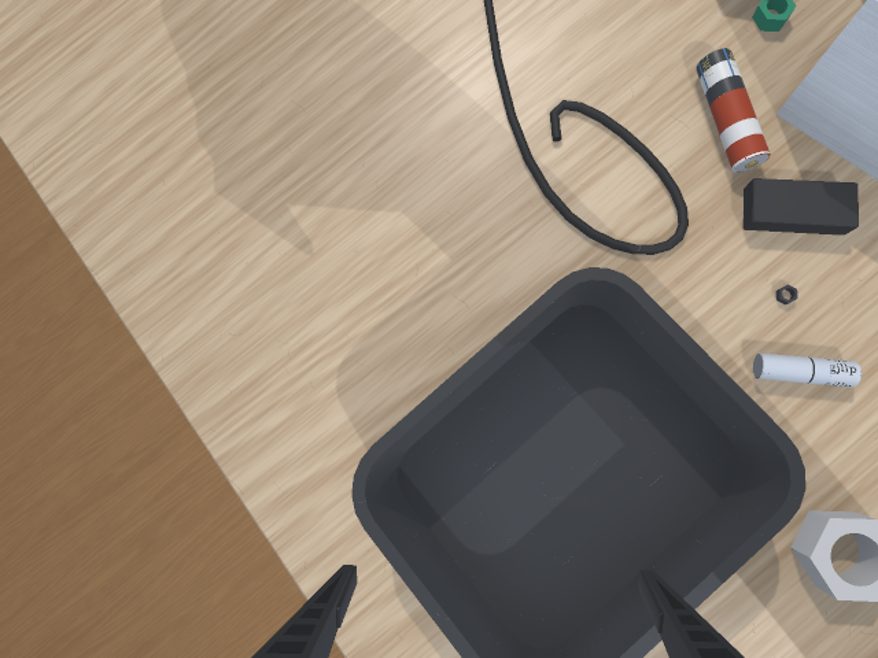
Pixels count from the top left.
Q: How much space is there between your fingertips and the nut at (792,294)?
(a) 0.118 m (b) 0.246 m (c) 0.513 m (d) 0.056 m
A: (b) 0.246 m
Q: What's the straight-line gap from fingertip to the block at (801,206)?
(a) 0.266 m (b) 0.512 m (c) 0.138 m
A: (a) 0.266 m
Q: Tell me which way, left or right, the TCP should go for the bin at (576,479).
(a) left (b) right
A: (b) right
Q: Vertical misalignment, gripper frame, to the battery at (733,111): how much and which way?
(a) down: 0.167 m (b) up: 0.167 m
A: (b) up: 0.167 m
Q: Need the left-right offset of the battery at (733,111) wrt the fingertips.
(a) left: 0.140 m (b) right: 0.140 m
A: (b) right: 0.140 m
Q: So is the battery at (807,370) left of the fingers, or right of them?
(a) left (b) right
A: (b) right
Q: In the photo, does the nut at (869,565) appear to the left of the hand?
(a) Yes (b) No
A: (b) No
